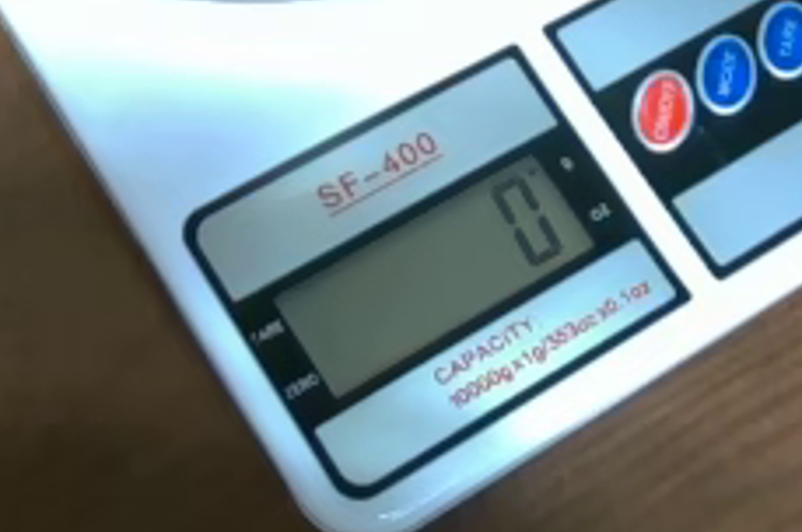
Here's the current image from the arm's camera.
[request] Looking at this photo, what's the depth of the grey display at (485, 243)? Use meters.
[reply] Around 0.192 meters.
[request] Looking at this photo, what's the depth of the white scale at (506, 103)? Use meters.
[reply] Around 0.199 meters.
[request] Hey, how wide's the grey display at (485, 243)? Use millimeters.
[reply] Around 20 millimeters.
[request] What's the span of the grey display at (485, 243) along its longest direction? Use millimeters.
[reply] Around 51 millimeters.
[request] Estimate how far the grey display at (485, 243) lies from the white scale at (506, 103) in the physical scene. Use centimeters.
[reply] Around 2.6 centimeters.
